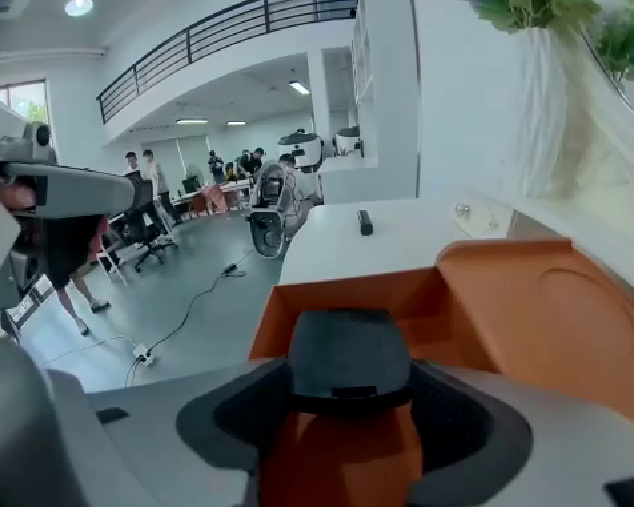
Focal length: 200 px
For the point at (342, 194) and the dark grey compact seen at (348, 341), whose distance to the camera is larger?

The point at (342, 194)

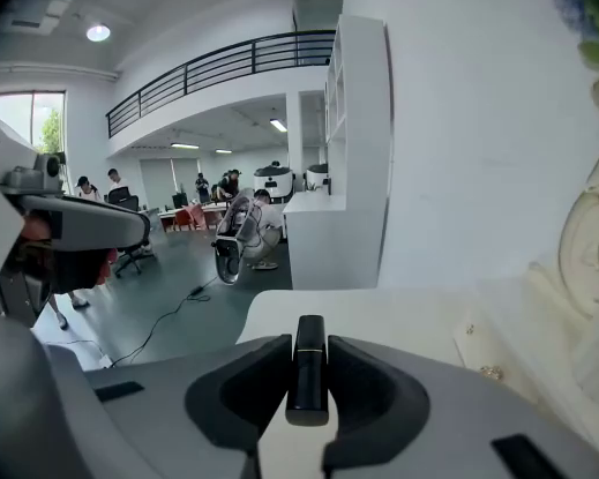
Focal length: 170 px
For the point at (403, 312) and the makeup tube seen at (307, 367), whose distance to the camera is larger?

The point at (403, 312)

